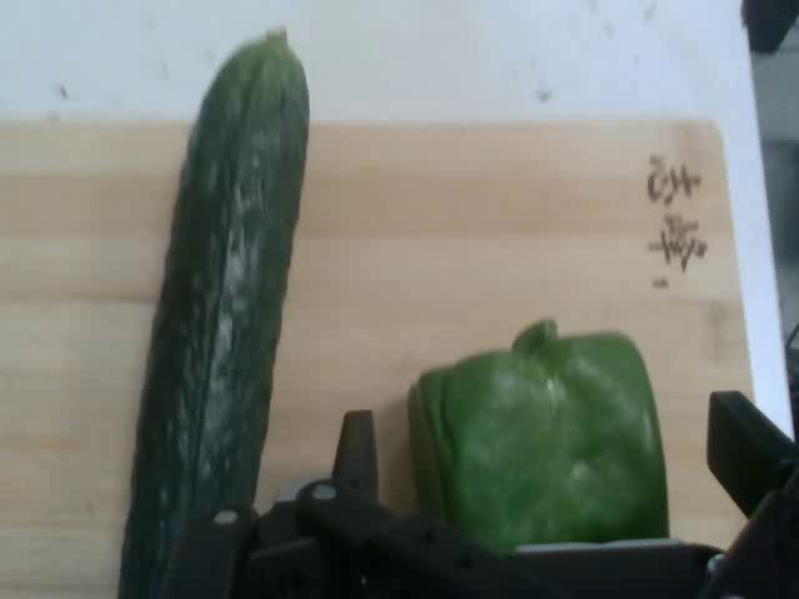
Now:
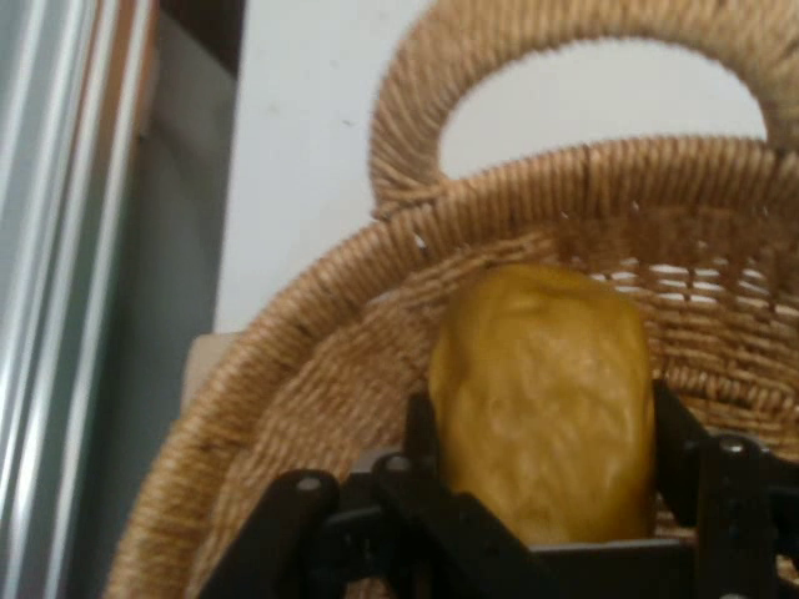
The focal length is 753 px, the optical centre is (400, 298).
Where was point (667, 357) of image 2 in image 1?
out of view
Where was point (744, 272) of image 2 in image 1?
out of view
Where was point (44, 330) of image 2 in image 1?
out of view
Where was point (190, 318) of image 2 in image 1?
out of view
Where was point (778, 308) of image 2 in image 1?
out of view
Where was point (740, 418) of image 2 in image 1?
out of view
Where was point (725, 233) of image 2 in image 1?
out of view
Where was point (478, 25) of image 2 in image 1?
out of view
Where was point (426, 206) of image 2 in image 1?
out of view
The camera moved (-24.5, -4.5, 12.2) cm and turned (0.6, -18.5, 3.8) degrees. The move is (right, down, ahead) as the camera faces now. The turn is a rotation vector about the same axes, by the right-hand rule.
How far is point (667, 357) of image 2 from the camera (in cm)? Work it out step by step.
Match in image 1: out of view, so can't triangulate
Depth ~ 22.5 cm
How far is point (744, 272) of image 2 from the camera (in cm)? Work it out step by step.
Match in image 1: out of view, so can't triangulate
Depth ~ 20.5 cm
